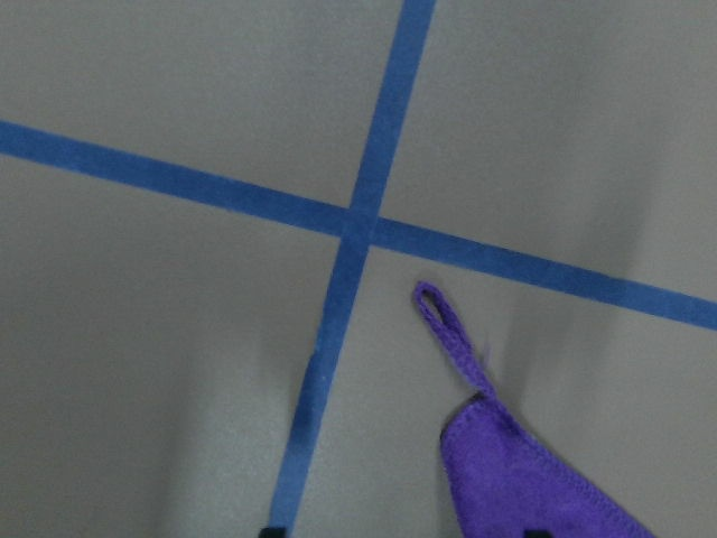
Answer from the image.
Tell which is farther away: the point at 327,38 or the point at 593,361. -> the point at 593,361
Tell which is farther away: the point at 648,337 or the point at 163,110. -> the point at 648,337
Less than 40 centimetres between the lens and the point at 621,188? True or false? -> true
